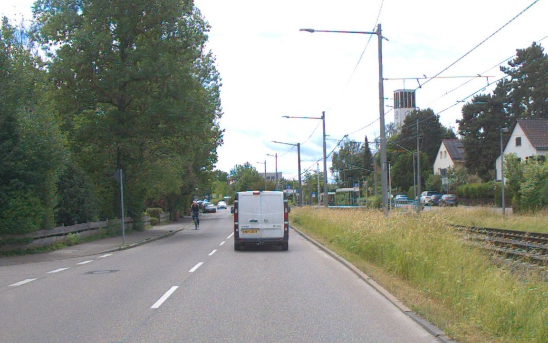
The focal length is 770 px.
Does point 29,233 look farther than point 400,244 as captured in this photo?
Yes

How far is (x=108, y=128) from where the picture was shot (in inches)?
1612

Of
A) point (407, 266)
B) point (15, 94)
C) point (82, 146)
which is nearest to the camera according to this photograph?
point (407, 266)

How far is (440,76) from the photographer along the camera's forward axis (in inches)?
1406

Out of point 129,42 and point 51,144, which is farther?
point 129,42

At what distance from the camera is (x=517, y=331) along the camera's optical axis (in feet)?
27.3

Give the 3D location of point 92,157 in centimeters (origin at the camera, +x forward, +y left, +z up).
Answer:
(4571, 1075, 79)

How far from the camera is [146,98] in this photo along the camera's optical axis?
40.2 metres

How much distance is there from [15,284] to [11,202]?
33.8ft

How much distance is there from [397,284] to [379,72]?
23201mm

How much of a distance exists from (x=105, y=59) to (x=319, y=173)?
40854 millimetres

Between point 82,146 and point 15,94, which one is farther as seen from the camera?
point 82,146

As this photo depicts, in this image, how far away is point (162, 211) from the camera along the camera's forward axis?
61.0m

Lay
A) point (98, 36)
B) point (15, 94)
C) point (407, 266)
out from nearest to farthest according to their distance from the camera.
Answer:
point (407, 266)
point (15, 94)
point (98, 36)

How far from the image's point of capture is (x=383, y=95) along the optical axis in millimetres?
35647

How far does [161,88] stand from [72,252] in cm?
1635

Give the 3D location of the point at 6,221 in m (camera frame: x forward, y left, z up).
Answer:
(26.29, 9.13, -1.65)

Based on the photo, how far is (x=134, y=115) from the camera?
42817 millimetres

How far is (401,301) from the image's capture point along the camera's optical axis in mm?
11674

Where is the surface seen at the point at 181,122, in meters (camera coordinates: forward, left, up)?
(41.18, 4.91, 2.48)

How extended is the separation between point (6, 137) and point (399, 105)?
1738cm

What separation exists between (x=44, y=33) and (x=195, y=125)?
402 inches

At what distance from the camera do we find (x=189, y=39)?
4258cm
